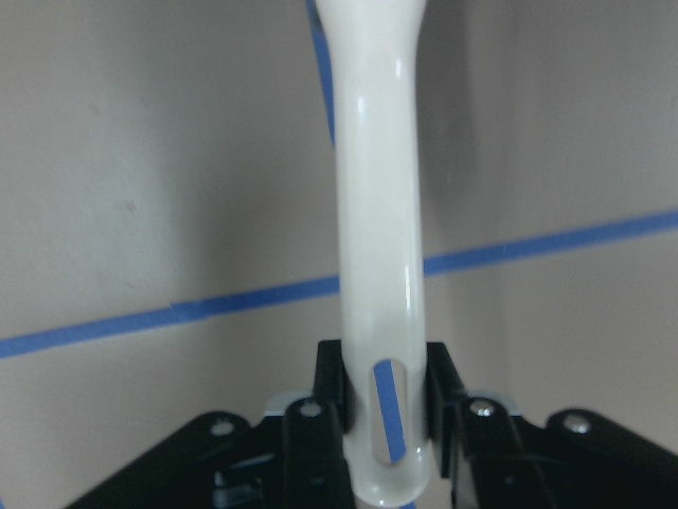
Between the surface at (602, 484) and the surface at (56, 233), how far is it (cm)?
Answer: 25.0cm.
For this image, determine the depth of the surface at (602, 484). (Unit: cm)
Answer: 9.6cm.
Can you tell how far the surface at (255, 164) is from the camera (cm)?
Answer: 23.8cm.
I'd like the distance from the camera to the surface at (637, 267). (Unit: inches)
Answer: 10.1in.
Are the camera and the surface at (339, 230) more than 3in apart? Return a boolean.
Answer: True
